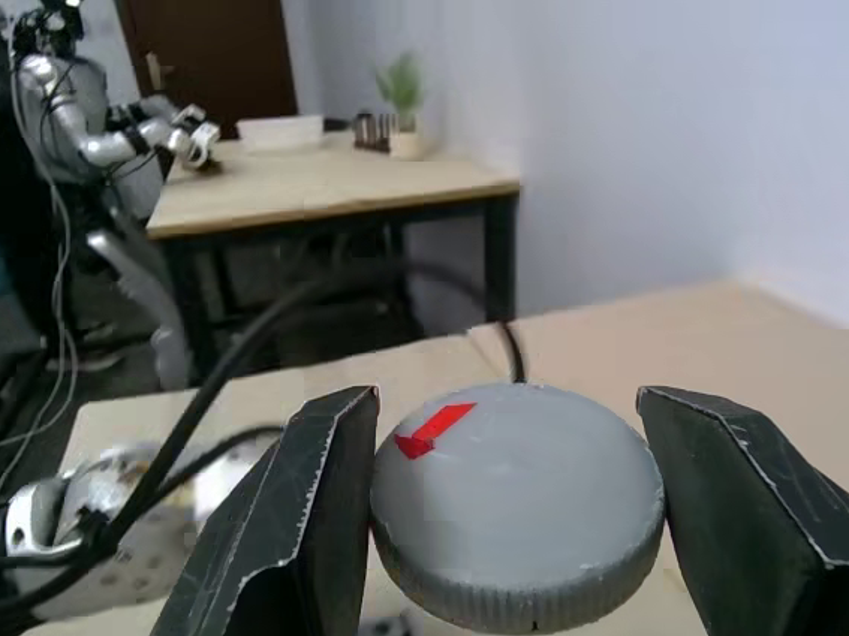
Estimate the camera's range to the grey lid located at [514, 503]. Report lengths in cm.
~8.6 centimetres
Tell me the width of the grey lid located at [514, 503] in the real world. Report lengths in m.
~0.043 metres
